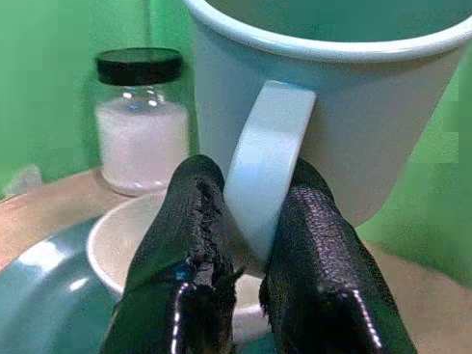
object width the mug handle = 1.2 centimetres.
